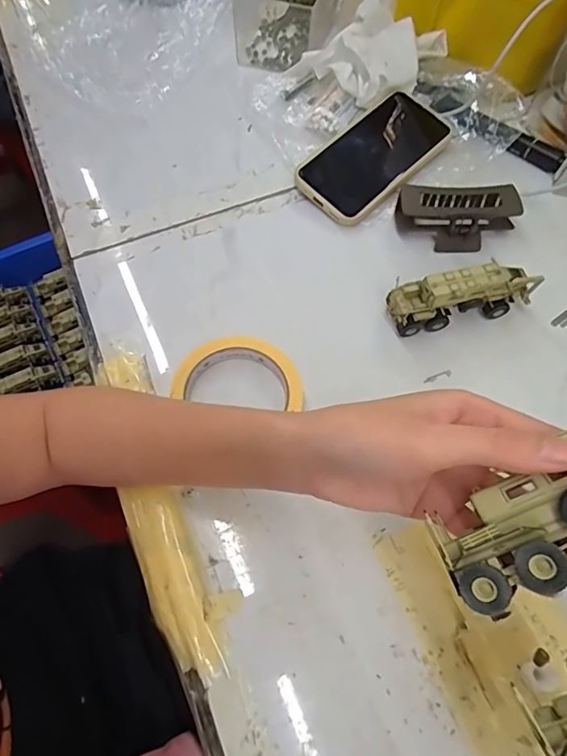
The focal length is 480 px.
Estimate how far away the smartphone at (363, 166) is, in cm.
47.1
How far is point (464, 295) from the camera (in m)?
0.38
